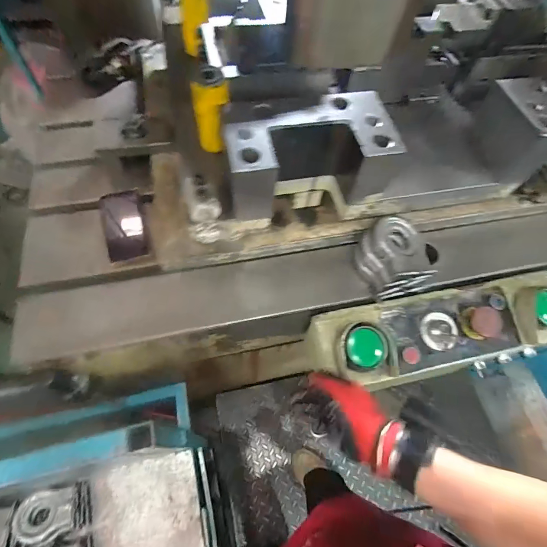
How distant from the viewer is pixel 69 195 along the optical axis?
68.9 cm

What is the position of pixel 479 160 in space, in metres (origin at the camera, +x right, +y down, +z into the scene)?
(0.361, -0.198, 0.594)

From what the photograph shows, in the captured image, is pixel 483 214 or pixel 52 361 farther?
pixel 483 214

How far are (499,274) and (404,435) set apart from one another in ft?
1.477

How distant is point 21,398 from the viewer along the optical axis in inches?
35.13

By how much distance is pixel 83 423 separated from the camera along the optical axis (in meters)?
0.927

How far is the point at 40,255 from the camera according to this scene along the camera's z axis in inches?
23.49

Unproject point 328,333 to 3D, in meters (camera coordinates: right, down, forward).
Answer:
(0.096, 0.104, 0.591)

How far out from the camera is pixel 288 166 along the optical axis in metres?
0.510

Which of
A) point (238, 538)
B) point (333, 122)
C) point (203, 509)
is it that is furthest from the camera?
point (238, 538)

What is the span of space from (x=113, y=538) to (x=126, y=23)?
120.1 cm

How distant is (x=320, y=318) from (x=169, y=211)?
33.3 centimetres

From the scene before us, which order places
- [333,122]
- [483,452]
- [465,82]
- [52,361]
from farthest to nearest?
[483,452] > [465,82] > [52,361] > [333,122]

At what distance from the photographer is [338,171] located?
532 mm

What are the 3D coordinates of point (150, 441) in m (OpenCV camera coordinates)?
(-0.192, 0.261, 0.526)

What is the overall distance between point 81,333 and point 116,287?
9.3 centimetres

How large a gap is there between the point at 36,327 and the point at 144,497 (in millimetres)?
524

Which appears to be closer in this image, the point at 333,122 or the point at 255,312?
the point at 333,122

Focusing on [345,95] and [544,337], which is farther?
[544,337]

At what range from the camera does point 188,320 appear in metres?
0.621

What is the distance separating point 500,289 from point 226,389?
0.923m

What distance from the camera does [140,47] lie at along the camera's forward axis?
797mm

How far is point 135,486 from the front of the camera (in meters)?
0.813
